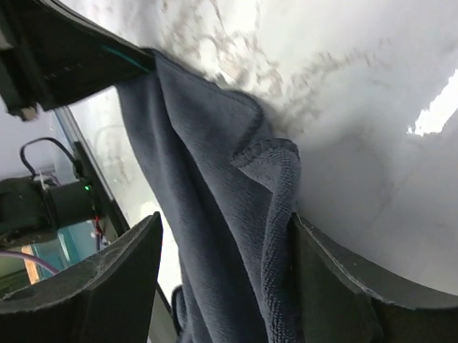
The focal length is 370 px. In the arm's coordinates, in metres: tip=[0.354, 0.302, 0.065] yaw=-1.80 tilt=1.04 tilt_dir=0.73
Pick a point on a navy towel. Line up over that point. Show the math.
Navy towel: at (223, 178)
Spot straight below the gripper: (314, 192)
Offset right in the picture ≈ -0.045 m
Offset up in the picture ≈ -0.001 m
Picture right, in the arm's axes = (cos(yaw), sin(yaw)) = (cos(-1.80), sin(-1.80)) = (-0.227, -0.974)
Picture up, in the arm's axes = (-sin(yaw), cos(yaw)) = (0.974, -0.227)
Move = offset right × picture right + offset up × picture up = -0.045 × (-0.227, -0.974) + (-0.001) × (0.974, -0.227) = (0.009, 0.044) m
Target = tip + move = (0.354, 0.302) + (0.009, 0.044) = (0.363, 0.346) m
Length of the move = √(0.009² + 0.044²) = 0.045 m
Already lined up (within 0.02 m)? 0.045 ≥ 0.02, so no
